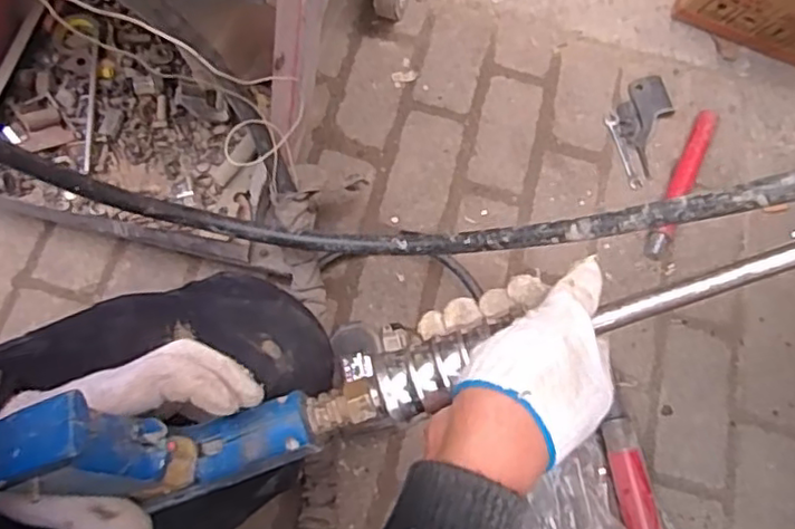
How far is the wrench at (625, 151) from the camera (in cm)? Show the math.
Edge pixels: (611, 114), (640, 188)
Actual size parallel to the image plane ≈ 11.6 cm
Apparent size = √((640 − 611)² + (188 − 114)²) = 79 px
Focal length ≈ 680 px
Distance from the camera = focal length × actual size / apparent size = 680 × 11.6 / 79 = 99.8 cm
